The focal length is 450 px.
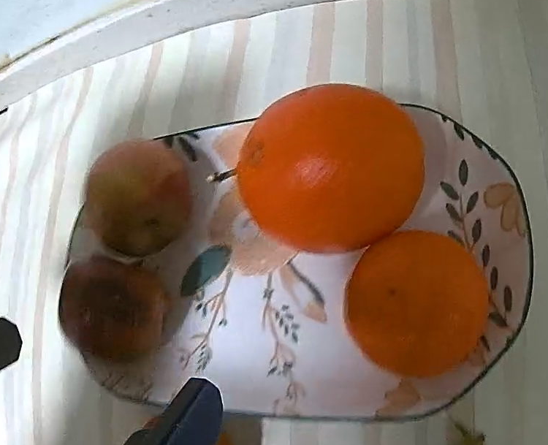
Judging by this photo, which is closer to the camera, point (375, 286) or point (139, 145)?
point (375, 286)

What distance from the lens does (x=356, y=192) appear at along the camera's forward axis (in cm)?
17.4

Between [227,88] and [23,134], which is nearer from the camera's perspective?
[227,88]

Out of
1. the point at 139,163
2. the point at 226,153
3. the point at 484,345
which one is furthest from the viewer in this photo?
the point at 226,153

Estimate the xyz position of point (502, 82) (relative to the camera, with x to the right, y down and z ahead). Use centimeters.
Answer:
(13.0, -8.6, 23.5)

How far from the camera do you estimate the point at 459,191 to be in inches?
8.37

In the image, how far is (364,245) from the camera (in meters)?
0.190

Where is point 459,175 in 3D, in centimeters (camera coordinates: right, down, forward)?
(9.2, -2.5, 21.2)

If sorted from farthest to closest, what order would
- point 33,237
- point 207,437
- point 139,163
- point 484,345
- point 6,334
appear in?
1. point 33,237
2. point 139,163
3. point 484,345
4. point 6,334
5. point 207,437

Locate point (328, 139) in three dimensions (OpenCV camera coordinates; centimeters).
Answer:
(2.0, -3.2, 17.4)

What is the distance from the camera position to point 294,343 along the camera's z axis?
0.228 meters

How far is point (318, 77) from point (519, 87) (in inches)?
4.95

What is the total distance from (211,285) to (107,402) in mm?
115

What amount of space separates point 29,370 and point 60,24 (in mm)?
286

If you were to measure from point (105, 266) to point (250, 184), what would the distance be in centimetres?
9.1

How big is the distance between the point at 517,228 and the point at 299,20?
0.214 meters

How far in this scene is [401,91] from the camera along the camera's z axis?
0.257 metres

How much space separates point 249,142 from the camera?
0.196m

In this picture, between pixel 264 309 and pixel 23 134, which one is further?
pixel 23 134

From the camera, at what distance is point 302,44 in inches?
11.66

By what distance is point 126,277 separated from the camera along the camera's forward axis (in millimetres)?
224

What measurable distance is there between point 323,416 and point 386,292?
68 mm

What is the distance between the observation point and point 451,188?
0.707 feet
